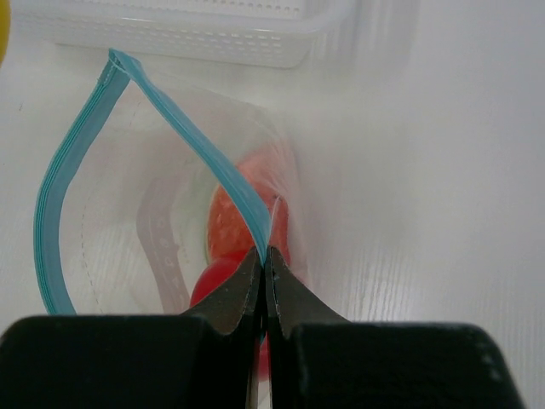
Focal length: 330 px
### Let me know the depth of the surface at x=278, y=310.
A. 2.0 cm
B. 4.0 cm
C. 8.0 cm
C

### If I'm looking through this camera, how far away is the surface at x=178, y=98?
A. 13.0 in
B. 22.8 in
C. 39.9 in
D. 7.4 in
A

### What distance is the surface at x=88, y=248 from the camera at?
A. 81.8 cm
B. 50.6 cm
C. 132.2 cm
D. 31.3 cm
D

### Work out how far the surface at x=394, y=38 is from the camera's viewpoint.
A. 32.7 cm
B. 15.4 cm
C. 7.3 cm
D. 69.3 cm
A

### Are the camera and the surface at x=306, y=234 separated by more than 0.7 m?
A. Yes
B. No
B

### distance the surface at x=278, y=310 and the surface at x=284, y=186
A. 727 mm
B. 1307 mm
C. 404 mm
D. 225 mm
D

